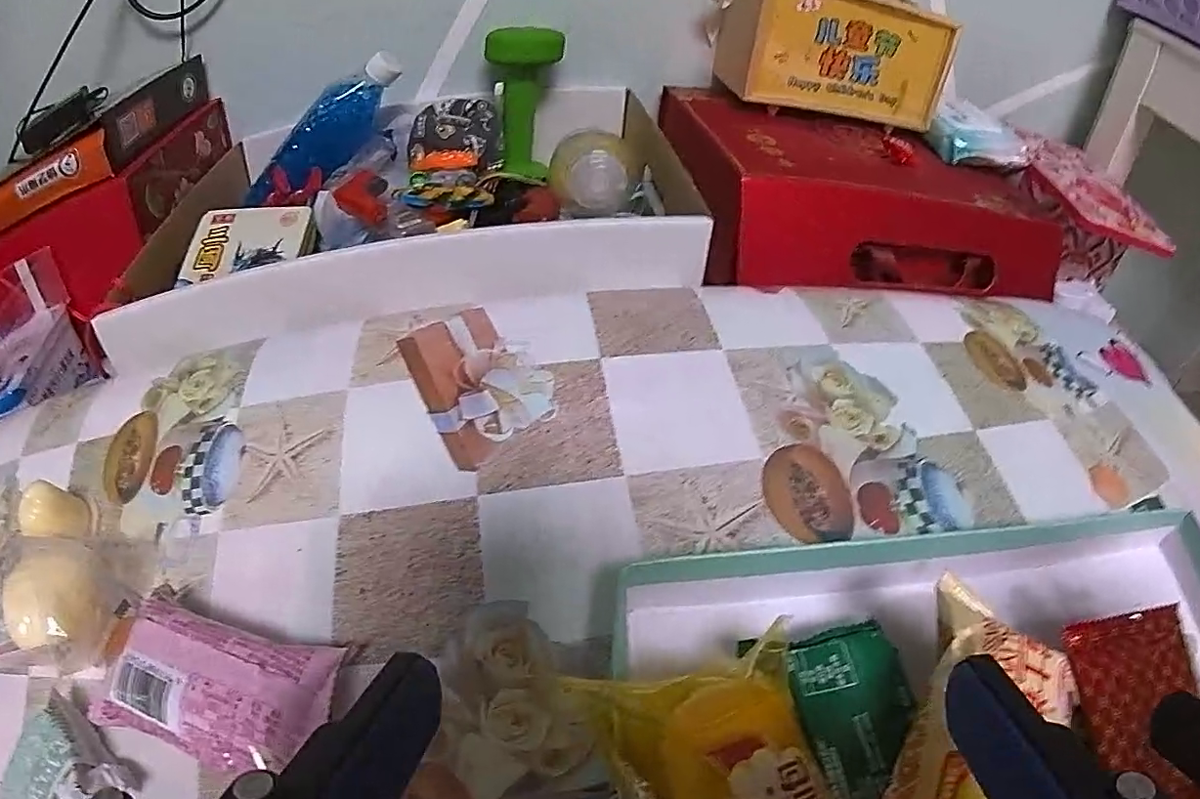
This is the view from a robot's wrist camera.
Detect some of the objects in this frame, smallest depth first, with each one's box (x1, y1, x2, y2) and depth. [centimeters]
red cardboard box: [659, 88, 1064, 300], 37.5 cm
green dumbbell: [484, 26, 566, 182], 39.6 cm

